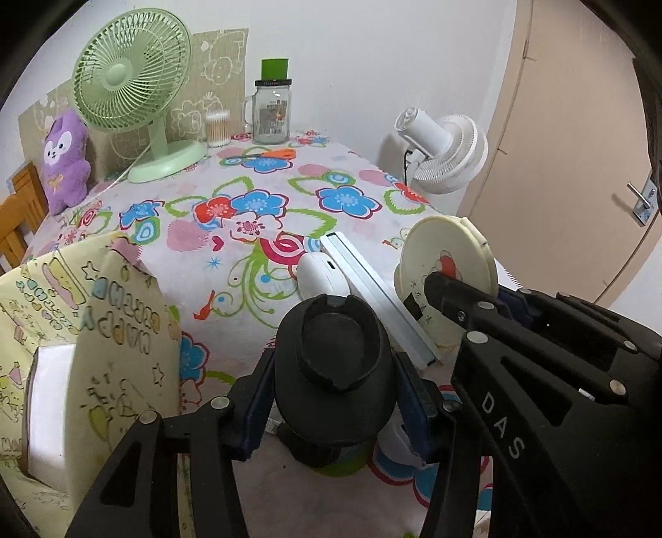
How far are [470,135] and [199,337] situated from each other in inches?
30.11

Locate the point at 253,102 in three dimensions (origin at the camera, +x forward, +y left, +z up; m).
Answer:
(0.381, 0.155, 0.365)

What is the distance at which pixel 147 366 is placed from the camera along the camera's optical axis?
0.099 m

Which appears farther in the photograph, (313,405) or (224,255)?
(224,255)

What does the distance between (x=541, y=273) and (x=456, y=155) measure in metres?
0.720

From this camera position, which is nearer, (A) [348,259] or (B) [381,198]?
(A) [348,259]

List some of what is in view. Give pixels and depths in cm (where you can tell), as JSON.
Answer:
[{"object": "yellow birthday gift bag", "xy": [104, 344]}, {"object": "black round holder", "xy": [333, 375], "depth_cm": 9.7}, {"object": "white rounded case", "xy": [321, 277], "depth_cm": 16.4}, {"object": "glass jar", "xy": [271, 112]}, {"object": "disc", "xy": [449, 265], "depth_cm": 12.1}, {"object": "purple plush", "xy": [66, 162]}]

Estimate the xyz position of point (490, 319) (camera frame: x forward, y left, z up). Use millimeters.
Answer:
(77, -55, -11)

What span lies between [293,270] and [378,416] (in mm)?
155

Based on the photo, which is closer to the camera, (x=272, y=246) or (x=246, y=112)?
(x=272, y=246)

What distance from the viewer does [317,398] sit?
0.094m

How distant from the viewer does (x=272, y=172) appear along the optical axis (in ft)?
1.144

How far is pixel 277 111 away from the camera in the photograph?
1.293 ft

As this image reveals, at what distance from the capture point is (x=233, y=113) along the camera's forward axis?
0.457 meters

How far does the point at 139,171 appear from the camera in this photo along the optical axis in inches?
12.78

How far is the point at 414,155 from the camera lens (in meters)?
0.634

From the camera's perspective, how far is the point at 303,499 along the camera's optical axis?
108 mm

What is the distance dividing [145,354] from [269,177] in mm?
308
